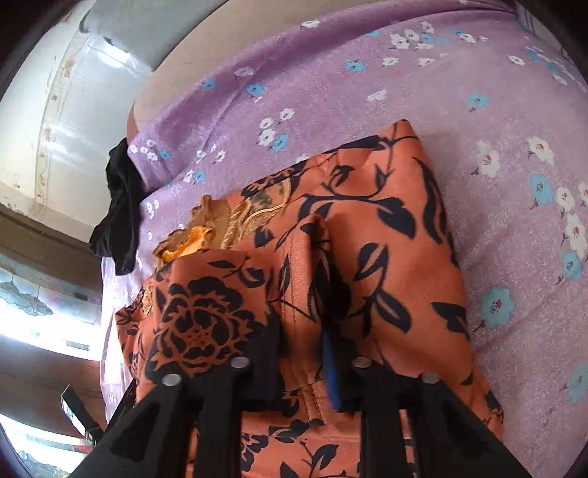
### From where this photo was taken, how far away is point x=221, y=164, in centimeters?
26.7 cm or so.

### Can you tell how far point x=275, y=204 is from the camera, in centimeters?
I'd estimate 18.2 cm.

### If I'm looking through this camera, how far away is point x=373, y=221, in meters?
Roughly 0.109 m from the viewpoint.

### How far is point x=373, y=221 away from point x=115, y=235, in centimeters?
Estimated: 54.4 cm.

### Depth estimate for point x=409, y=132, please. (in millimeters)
Depth: 107 mm.

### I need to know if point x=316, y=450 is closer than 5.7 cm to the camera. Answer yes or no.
no

